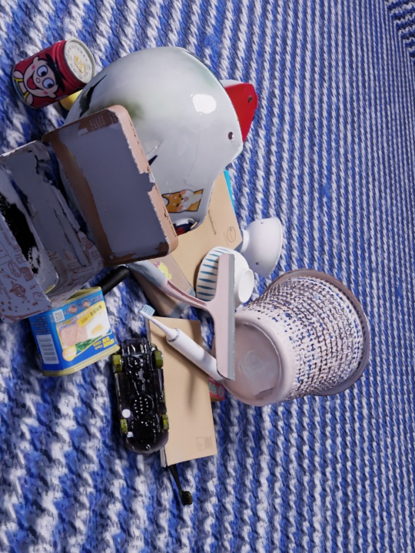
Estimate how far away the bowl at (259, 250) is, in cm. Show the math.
Endpoints: (264, 218), (264, 276)
Real span ≈ 11.1 cm
Span in the image = 276 − 218 = 58 px
Focal length ≈ 710 px
Depth = focal length × real span ÷ span in the image = 710 × 11.1 ÷ 58 = 135.9 cm
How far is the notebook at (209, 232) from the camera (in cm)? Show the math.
Endpoints: (228, 182), (176, 262)
Real span ≈ 16.3 cm
Span in the image = √((228 − 176)² + (262 − 182)²) = 95 px
Depth = focal length × real span ÷ span in the image = 710 × 16.3 ÷ 95 = 121.8 cm
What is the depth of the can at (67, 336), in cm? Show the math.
Endpoints: (37, 346), (110, 323)
Real span ≈ 9.4 cm
Span in the image = √((110 − 37)² + (346 − 323)²) = 77 px
Depth = focal length × real span ÷ span in the image = 710 × 9.4 ÷ 77 = 86.7 cm
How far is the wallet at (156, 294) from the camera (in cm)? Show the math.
Endpoints: (146, 260), (182, 315)
Real span ≈ 10.2 cm
Span in the image = √((182 − 146)² + (315 − 260)²) = 66 px
Depth = focal length × real span ÷ span in the image = 710 × 10.2 ÷ 66 = 109.7 cm
